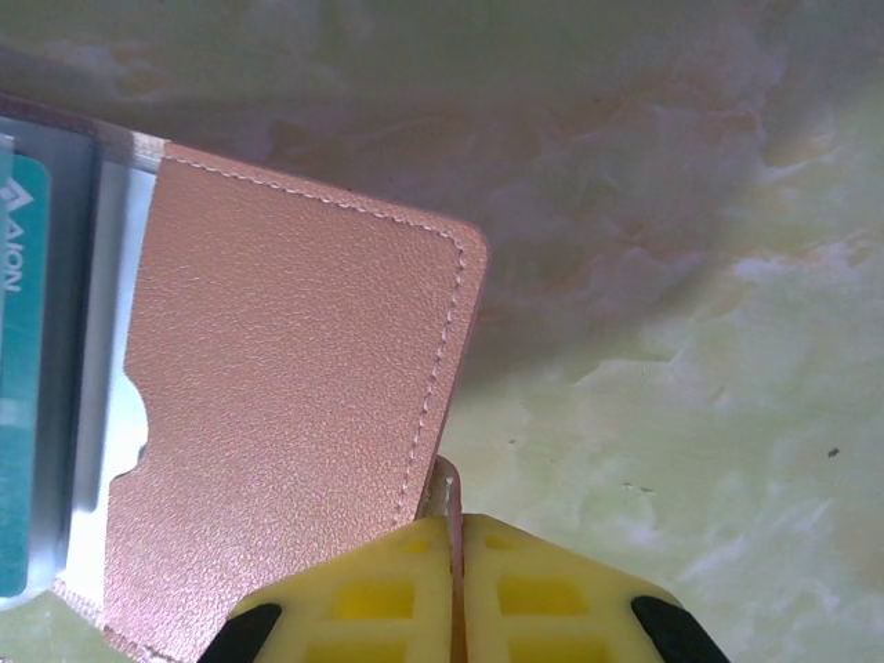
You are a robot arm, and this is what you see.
1. Is the card holder at <301, 310> positioned to the left or right of the gripper in this frame?
Left
2. The gripper should point straight at the teal credit card at <25, 189>. How far must it move in each in-plane direction?
71 mm to the left and 57 mm up
3. Operator here: in the gripper camera, should I jog up or down to aim at the card holder at <301, 310>?
Up
4. Along the approach axis, how far is the card holder at <301, 310> ahead of the jaws?
~16 mm
